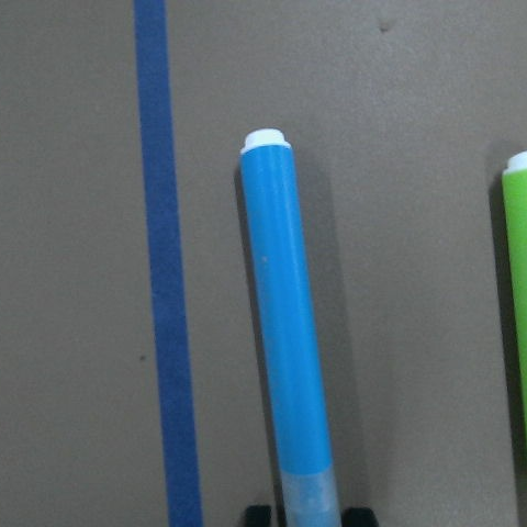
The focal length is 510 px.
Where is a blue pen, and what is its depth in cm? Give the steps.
Position in the image: (288, 324)
Edges: (262, 332), (314, 326)
Size in pixels = sqrt((314 - 262)**2 + (332 - 326)**2) = 52 px
Real size ~ 1.5 cm
Depth = focal length * real size / size in pixels = 510 * 1.5 / 52 = 14.7 cm
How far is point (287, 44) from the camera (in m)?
0.160
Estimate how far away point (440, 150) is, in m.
0.159
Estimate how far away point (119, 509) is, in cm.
15.1
